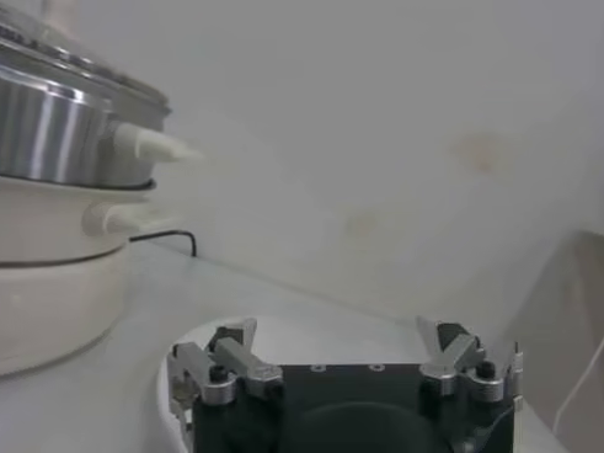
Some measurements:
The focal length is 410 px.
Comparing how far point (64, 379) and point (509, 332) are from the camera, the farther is point (509, 332).
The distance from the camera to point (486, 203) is 71.1 centimeters.
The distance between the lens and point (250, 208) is 73.0 centimeters.
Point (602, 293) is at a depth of 71.4 centimeters.
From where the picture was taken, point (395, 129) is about 70.6 centimeters away.
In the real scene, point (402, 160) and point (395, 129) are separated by 5.5 centimeters, point to point.
